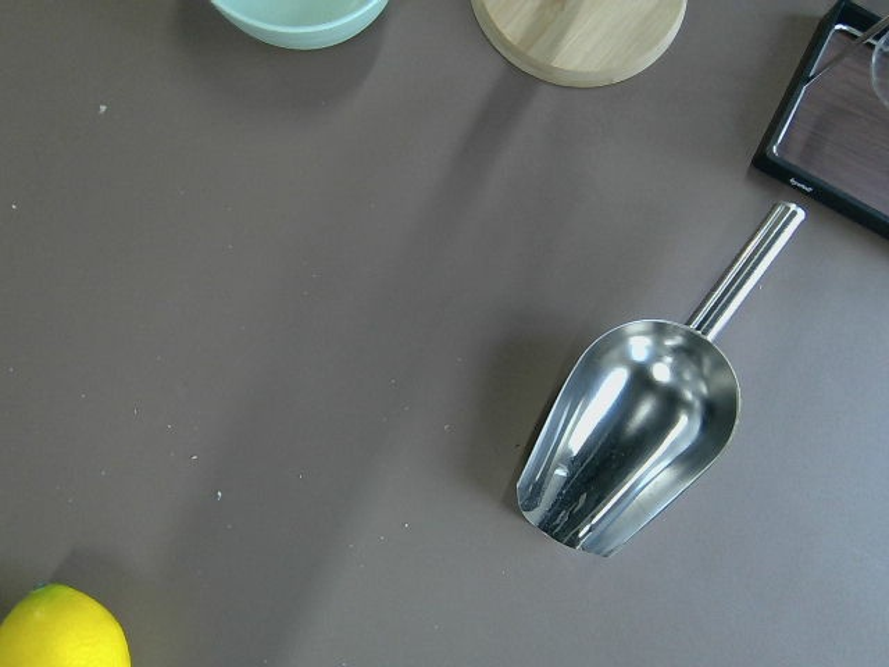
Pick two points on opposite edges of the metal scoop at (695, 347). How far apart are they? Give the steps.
Actual size ≈ 23.8 cm
Edge pixels: (547, 533), (803, 213)
Apparent size = √((803 − 547)² + (533 − 213)²) = 410 px
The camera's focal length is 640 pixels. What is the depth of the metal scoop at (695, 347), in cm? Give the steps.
Depth = focal length × actual size / apparent size = 640 × 23.8 / 410 = 37.2 cm
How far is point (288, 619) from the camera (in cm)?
37.9
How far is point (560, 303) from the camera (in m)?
0.413
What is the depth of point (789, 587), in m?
0.397
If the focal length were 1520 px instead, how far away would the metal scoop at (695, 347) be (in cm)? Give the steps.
Depth = focal length × actual size / apparent size = 1520 × 23.8 / 410 = 88.2 cm
